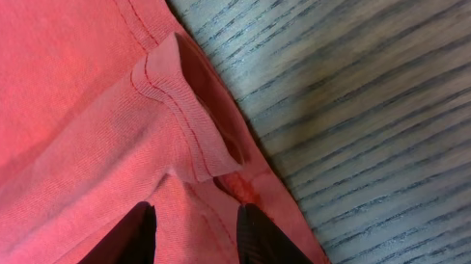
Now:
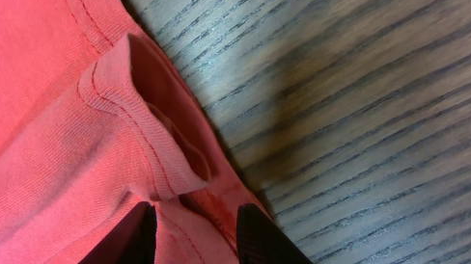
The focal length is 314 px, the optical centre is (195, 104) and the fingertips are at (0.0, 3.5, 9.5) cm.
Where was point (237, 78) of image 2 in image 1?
[268, 74]
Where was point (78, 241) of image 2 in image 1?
[116, 220]
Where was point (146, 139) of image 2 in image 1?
[188, 125]
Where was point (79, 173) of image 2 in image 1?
[125, 156]
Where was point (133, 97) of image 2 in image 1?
[182, 86]
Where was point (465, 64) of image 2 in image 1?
out of view
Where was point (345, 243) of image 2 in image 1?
[364, 227]
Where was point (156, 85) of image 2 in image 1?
[195, 78]
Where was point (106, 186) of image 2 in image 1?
[148, 167]
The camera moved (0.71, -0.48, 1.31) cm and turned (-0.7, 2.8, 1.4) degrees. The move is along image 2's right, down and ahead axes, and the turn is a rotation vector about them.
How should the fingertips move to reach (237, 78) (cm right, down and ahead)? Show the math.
Same point in image 1: (268, 74)
Lens distortion: small
With the camera's turn undone = (268, 74) rotated by (0.7, -2.8, -1.4) degrees = (251, 69)
Disparity in x = 251 − 237 = 14 px
Pixels from centre = 251 − 195 = 56 px
Depth = (focal length × move right − pixels from centre × move ahead) / disparity = (314 × 0.71 − 56 × 1.31) / 14 = (222.94 − 73.36) / 14 = 149.58 / 14 = 10.7 cm
Right of the camera = (x − centre x) × depth / focal length = (237 − 195) × 10.7 / 314 = 1.4 cm
Down from the camera = (y − centre y) × depth / focal length = (78 − 104) × 10.7 / 314 = -0.9 cm
From the fingertips = (right, down, depth) − fingertips = (1.4, -0.9, 10.7) − (0.0, 3.5, 9.5) = (1.4, -4.4, 1.2) cm
Is that point where the fingertips would close? no
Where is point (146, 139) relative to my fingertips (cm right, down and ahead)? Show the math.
Same point in image 1: (188, 125)
Lens distortion: small
With the camera's turn undone = (188, 125) rotated by (0.7, -2.8, -1.4) degrees = (173, 122)
Disparity in x = 173 − 146 = 27 px
Pixels from centre = 173 − 195 = -22 px
Depth = (focal length × move right − pixels from centre × move ahead) / disparity = (314 × 0.71 − (-22) × 1.31) / 27 = (222.94 − (-28.82)) / 27 = 251.76 / 27 = 9.3 cm
Right of the camera = (x − centre x) × depth / focal length = (146 − 195) × 9.3 / 314 = -1.5 cm
Down from the camera = (y − centre y) × depth / focal length = (139 − 104) × 9.3 / 314 = 1.0 cm
From the fingertips = (right, down, depth) − fingertips = (-1.5, 1.0, 9.3) − (0.0, 3.5, 9.5) = (-1.5, -2.5, -0.2) cm
Is that point where the fingertips would close? no
